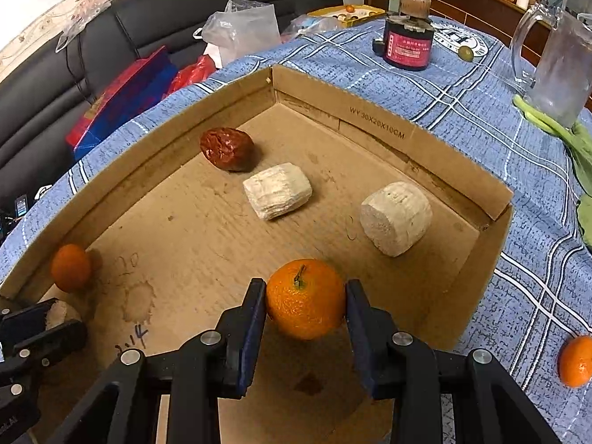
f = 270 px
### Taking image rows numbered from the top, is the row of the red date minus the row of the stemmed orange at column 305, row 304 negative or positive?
negative

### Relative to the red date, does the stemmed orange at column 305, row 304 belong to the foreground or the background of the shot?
the foreground

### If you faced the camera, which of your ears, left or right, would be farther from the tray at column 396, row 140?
right

